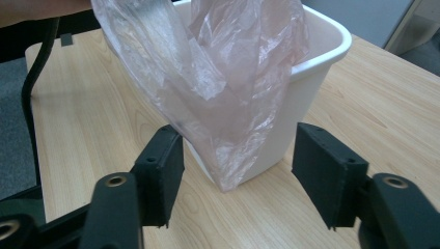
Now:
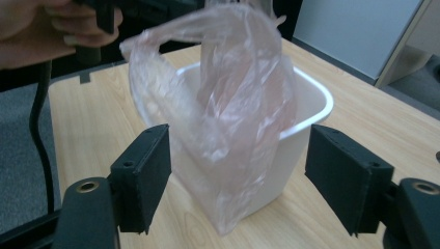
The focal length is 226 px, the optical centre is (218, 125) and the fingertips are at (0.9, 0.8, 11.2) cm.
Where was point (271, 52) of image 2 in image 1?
out of view
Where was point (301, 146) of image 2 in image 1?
[314, 88]
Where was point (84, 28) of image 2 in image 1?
out of view
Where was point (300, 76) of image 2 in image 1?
[308, 12]
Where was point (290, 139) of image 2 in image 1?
[301, 77]
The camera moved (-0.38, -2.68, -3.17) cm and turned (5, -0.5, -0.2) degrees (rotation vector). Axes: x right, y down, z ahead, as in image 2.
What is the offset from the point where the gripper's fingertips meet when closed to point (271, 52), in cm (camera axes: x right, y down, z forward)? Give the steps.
Same point in image 1: out of view, so can't triangulate
Depth ≈ 15.8 cm
Right of the camera = (x − centre x) × depth / focal length = (271 − 218) × 15.8 / 226 = 3.7 cm
Down from the camera = (y − centre y) × depth / focal length = (52 − 125) × 15.8 / 226 = -5.1 cm
From the fingertips = (right, down, depth) − fingertips = (3.7, -5.1, 15.8) − (0.9, 0.8, 11.2) = (2.8, -5.9, 4.6) cm
Would the fingertips close on that exact spot? no
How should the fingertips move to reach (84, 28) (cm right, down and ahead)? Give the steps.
Same point in image 1: out of view, so can't triangulate
Depth ≈ 21.6 cm
Right of the camera ≈ -13.0 cm
Down from the camera ≈ -9.3 cm
From the fingertips = (right, down, depth) − fingertips = (-13.0, -9.3, 21.6) − (0.9, 0.8, 11.2) = (-13.9, -10.1, 10.4) cm
Would the fingertips close on that exact spot? no
